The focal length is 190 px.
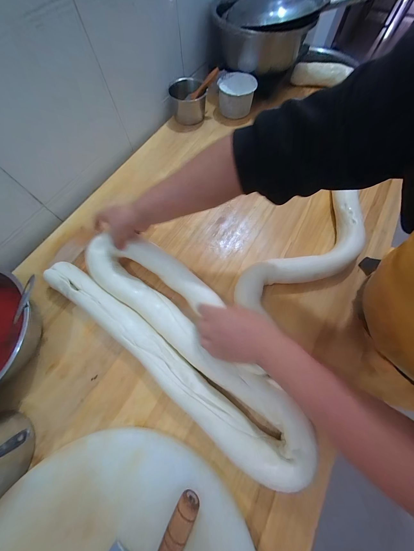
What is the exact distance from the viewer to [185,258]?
47.9 centimetres

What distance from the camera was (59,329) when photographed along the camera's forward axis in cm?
42.1

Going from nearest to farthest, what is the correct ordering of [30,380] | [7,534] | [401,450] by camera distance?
[401,450]
[7,534]
[30,380]

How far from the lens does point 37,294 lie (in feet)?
1.466

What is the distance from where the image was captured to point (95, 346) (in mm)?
410

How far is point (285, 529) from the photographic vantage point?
300 millimetres

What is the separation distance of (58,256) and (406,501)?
0.705m

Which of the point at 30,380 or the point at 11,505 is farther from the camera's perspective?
the point at 30,380

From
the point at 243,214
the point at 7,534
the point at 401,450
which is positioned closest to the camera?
the point at 401,450

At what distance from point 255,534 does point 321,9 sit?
1.203m

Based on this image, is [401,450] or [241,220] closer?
[401,450]

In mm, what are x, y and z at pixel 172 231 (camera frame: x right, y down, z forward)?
(-93, -119, 513)

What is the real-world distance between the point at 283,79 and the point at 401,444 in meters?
1.017

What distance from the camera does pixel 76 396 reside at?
371 mm

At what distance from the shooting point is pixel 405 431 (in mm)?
209

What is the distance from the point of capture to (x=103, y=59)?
0.526 m

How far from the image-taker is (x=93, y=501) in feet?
0.968

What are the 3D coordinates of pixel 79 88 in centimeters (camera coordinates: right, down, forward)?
(-34.1, -50.0, 50.5)

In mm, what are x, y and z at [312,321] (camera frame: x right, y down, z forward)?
(239, 105, 431)

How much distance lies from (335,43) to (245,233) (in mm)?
2486

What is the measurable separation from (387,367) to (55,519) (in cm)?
62.4

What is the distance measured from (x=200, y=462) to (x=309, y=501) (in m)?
0.187

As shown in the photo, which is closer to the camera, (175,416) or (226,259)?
(175,416)
